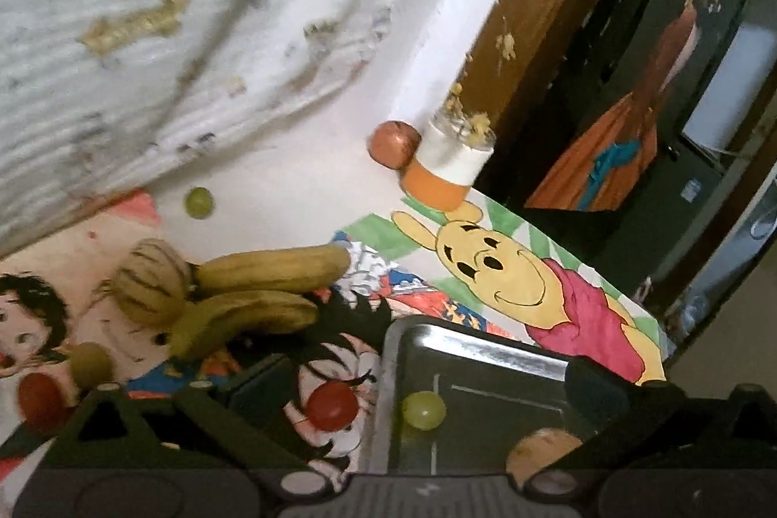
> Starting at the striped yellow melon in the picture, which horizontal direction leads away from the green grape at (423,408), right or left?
left
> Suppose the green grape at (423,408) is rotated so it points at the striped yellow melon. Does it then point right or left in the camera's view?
left
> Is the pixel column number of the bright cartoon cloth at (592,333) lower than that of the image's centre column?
no
